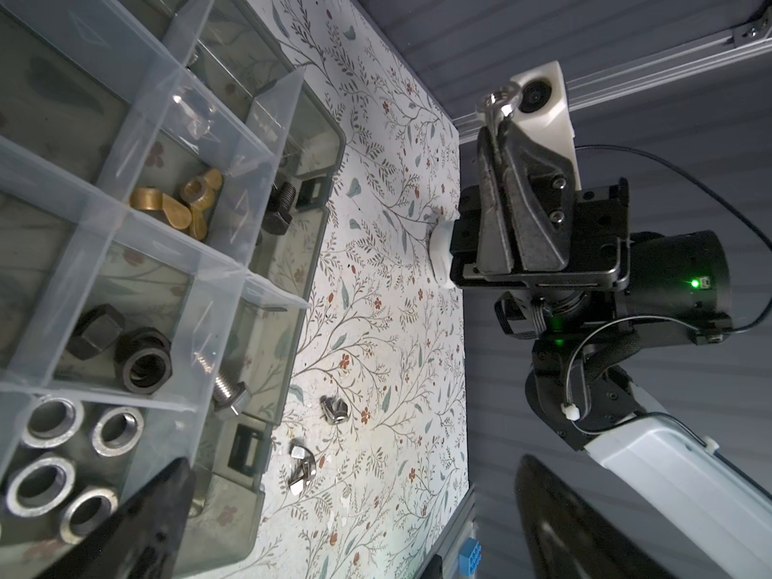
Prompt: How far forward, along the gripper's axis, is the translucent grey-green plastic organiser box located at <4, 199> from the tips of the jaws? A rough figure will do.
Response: 9 cm ahead.

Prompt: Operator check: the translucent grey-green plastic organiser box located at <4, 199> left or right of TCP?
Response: Left!

